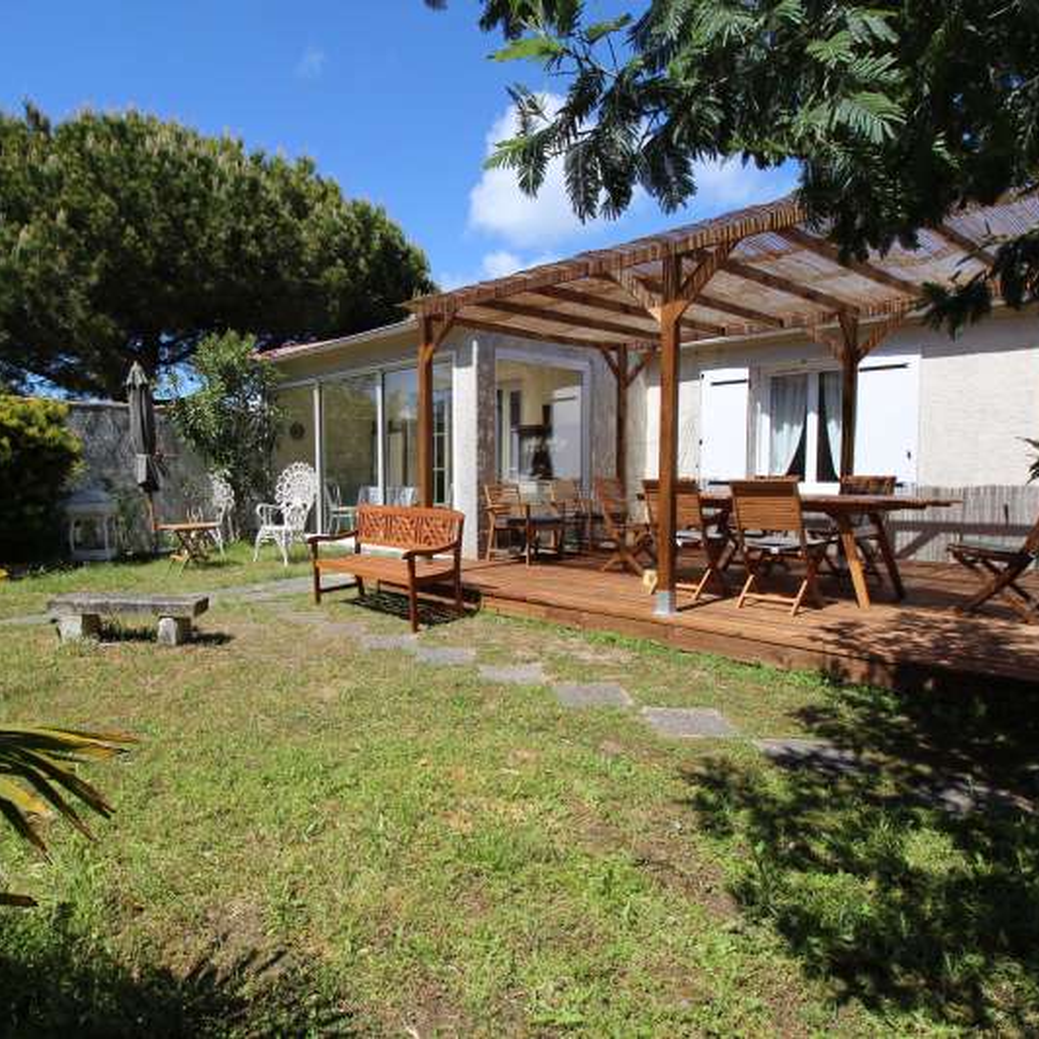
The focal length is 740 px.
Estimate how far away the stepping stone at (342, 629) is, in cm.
598.4
